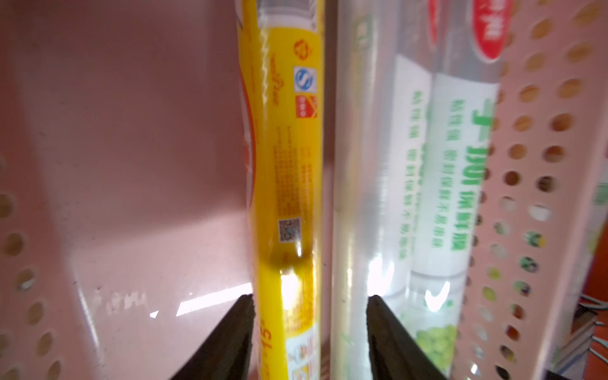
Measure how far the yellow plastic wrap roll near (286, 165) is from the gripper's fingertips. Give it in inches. 2.3 in.
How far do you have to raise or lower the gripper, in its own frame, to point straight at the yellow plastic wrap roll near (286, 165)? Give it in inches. Up by 2.2 in.
